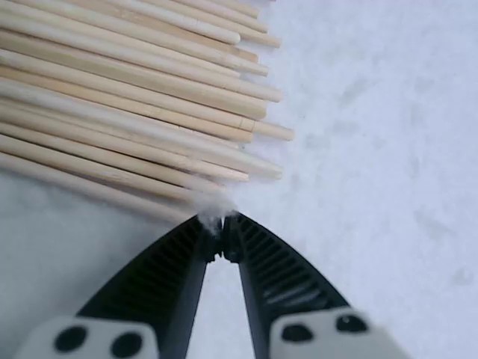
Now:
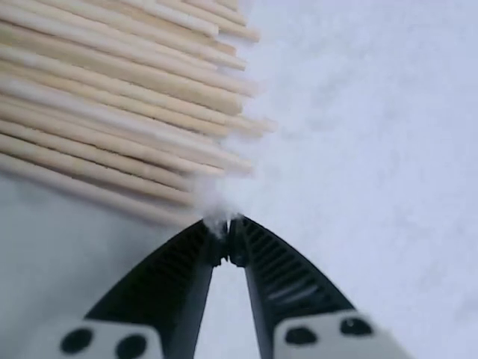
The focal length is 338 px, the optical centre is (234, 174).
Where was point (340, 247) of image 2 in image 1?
[368, 253]
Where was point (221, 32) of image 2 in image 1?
[242, 39]
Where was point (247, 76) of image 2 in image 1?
[269, 82]
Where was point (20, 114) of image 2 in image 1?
[49, 122]
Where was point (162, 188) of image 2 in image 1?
[186, 194]
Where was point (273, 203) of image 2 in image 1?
[298, 208]
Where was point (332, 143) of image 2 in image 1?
[357, 148]
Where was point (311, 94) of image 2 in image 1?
[333, 98]
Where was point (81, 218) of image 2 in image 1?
[107, 224]
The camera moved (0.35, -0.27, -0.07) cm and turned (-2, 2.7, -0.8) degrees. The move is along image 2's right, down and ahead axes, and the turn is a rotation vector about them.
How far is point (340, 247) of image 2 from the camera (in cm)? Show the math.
Match in image 1: (368, 253)
Lens distortion: small
Corrected for the turn = (368, 253) rotated by (2, -2.7, 0.8) degrees = (348, 241)
Shift in x = 348 − 340 = 8 px, too small to triangulate
Depth ≈ 16.3 cm
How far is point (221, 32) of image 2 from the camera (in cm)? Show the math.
Match in image 1: (242, 39)
Lens distortion: small
Corrected for the turn = (242, 39) rotated by (2, -2.7, 0.8) degrees = (228, 25)
Shift in x = 228 − 221 = 7 px, too small to triangulate
Depth ≈ 16.1 cm
